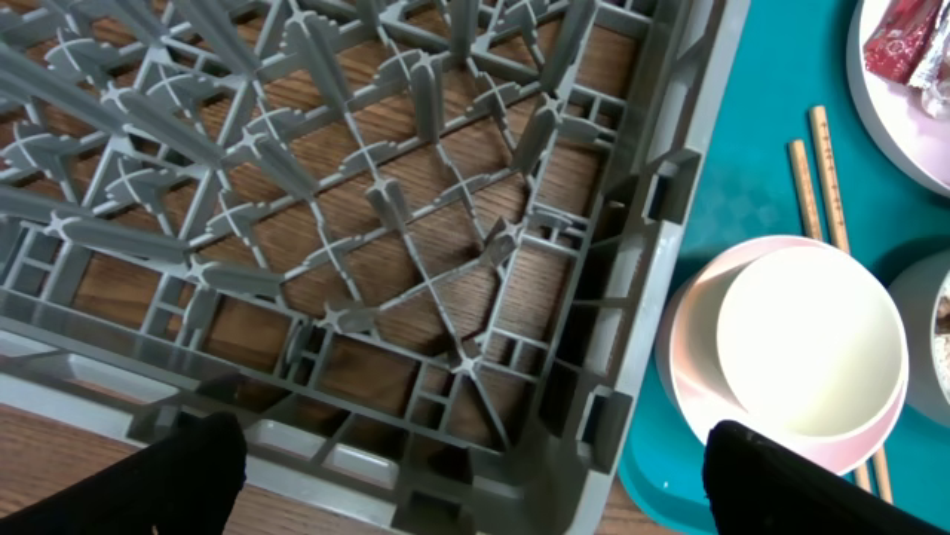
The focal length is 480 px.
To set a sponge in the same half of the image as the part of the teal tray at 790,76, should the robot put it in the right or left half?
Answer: Right
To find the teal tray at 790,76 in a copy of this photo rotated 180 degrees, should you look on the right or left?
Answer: Left
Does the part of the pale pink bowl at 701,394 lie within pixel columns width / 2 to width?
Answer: Yes
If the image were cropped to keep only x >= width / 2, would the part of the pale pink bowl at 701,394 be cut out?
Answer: No
